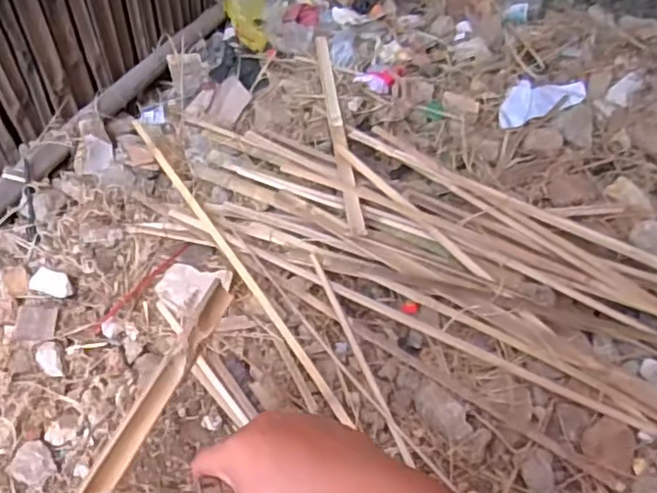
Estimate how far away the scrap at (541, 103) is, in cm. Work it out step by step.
Opposite edges: (498, 117), (584, 82)
Actual span: about 18.0 cm
Span in the image = sqrt((584 - 498)^2 + (117 - 82)^2) = 93 px
Focal length: about 630 px
Distance = focal length * actual span / span in the image = 630 * 18.0 / 93 = 121.9 cm
